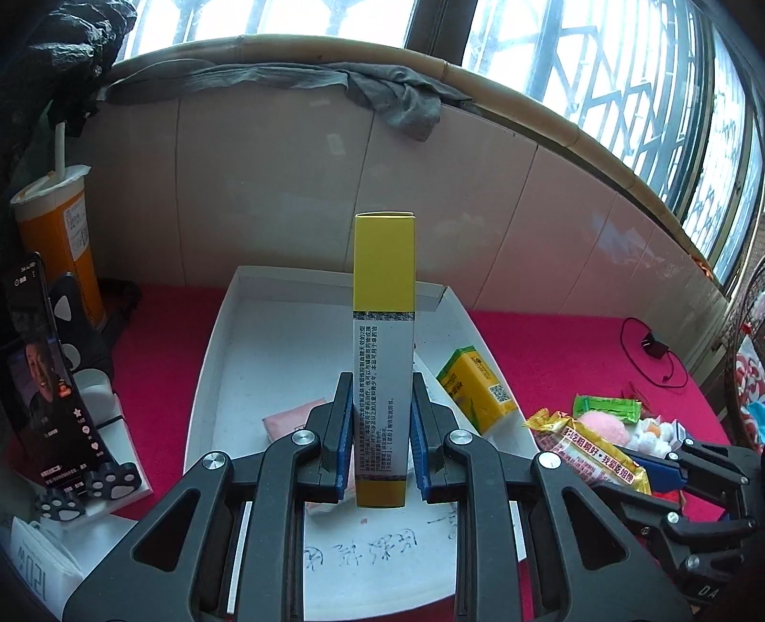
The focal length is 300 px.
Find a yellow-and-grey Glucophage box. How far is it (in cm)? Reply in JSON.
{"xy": [383, 240], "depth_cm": 9.6}
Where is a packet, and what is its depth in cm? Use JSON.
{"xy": [559, 433], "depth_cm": 10.9}
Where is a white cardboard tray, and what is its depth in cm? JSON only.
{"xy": [280, 348], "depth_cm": 27.1}
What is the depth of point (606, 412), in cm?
25.4
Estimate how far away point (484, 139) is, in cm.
26.5
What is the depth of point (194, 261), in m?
0.289
